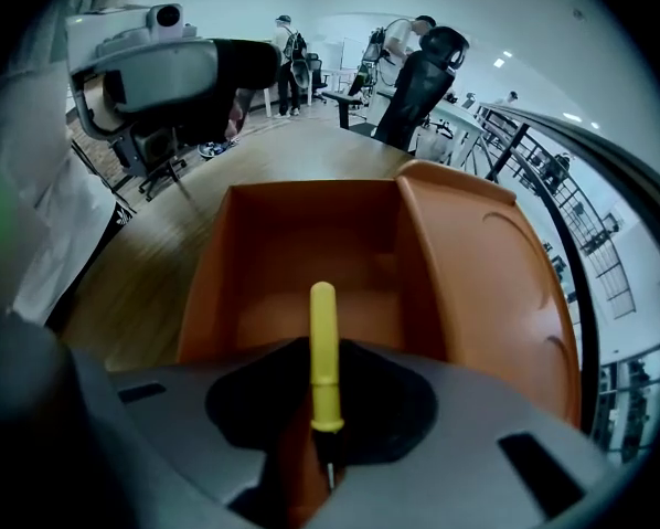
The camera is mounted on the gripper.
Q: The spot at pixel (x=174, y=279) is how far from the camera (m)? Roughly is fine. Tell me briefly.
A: The spot at pixel (x=174, y=279) sits 0.14 meters from the camera.
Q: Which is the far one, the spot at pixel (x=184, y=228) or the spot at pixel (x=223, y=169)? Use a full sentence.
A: Of the two, the spot at pixel (x=184, y=228) and the spot at pixel (x=223, y=169), the farther is the spot at pixel (x=223, y=169).
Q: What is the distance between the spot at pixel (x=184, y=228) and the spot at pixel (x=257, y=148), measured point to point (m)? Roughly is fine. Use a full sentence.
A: In the real scene, the spot at pixel (x=184, y=228) and the spot at pixel (x=257, y=148) are separated by 0.20 meters, point to point.
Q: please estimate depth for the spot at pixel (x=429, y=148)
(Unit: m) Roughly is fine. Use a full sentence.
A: The estimated depth of the spot at pixel (x=429, y=148) from the camera is 1.98 meters.
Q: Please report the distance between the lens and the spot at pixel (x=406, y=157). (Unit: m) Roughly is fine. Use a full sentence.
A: The photo places the spot at pixel (x=406, y=157) at a depth of 0.26 meters.
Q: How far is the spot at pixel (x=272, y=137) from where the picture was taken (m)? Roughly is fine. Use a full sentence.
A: The distance from the camera to the spot at pixel (x=272, y=137) is 0.28 meters.
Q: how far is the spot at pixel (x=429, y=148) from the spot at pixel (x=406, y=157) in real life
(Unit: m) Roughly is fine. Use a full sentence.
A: The real-world distance between the spot at pixel (x=406, y=157) and the spot at pixel (x=429, y=148) is approximately 2.69 meters.
